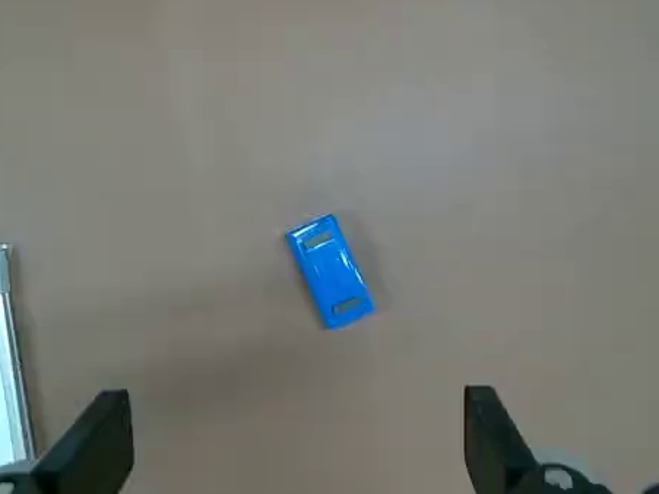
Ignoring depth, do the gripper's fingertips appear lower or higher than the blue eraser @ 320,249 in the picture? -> lower
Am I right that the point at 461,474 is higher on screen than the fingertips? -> no
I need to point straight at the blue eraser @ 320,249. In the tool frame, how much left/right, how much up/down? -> 0.2 in left, 1.9 in down
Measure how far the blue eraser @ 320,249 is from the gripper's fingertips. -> about 16.1 in
